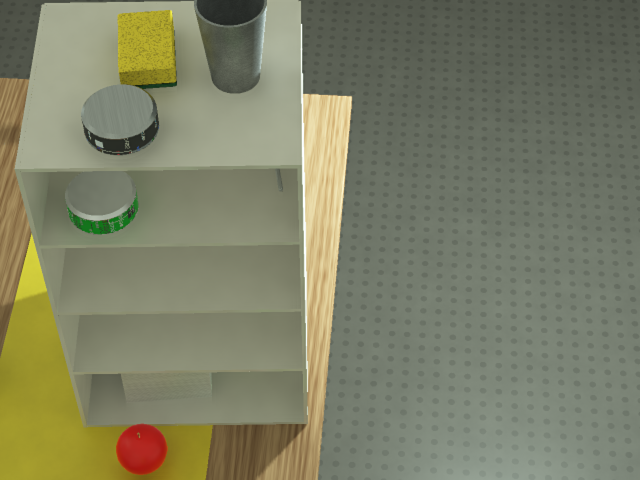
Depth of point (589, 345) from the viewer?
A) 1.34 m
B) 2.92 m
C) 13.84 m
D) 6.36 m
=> B) 2.92 m
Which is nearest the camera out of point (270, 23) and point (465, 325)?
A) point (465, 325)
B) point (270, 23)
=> B) point (270, 23)
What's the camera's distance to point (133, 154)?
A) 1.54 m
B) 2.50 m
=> A) 1.54 m
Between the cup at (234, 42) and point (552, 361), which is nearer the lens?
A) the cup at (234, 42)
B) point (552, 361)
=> A) the cup at (234, 42)
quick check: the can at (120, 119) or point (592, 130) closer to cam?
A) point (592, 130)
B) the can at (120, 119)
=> B) the can at (120, 119)
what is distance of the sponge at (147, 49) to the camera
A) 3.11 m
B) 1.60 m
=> B) 1.60 m
